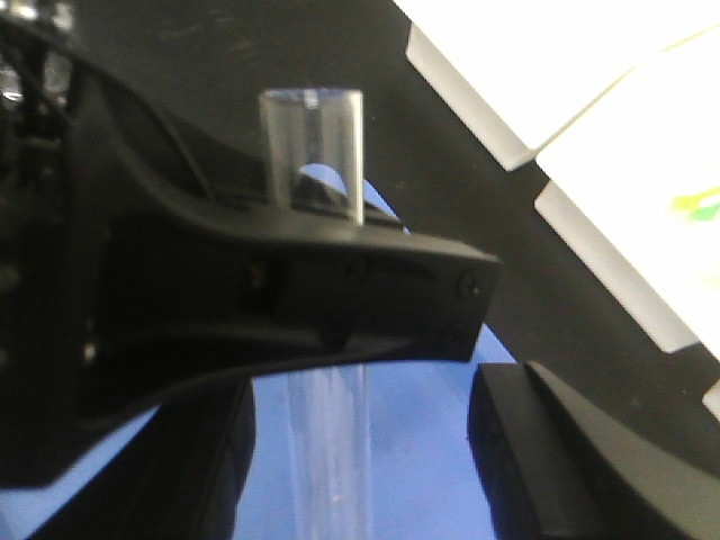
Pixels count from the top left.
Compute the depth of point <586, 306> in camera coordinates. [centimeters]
37.5 centimeters
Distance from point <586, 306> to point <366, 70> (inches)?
9.8 inches
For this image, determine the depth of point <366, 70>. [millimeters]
452 millimeters
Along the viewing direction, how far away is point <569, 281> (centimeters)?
38.0 centimeters
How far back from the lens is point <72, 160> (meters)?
0.063 meters
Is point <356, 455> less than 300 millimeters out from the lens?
yes
